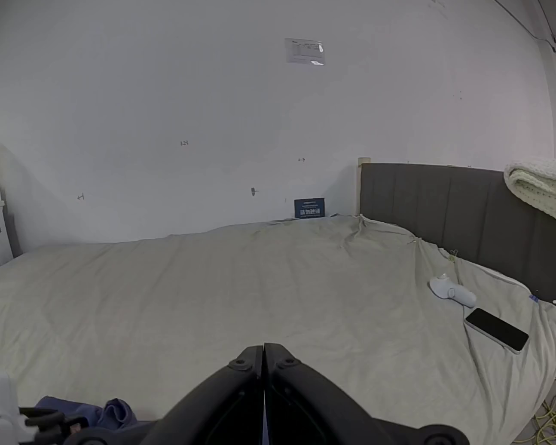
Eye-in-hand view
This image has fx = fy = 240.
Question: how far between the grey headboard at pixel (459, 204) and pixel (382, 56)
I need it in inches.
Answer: Just about 46.5 inches.

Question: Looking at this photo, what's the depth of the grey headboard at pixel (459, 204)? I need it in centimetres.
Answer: 62.5 centimetres, roughly.

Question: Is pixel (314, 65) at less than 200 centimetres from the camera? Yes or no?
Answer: yes

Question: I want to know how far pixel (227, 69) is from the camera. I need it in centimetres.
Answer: Looks like 110.9 centimetres.

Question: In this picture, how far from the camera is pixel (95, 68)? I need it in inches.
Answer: About 36.6 inches.

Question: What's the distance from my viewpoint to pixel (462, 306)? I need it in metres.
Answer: Pixel (462, 306) sits about 0.434 metres away.

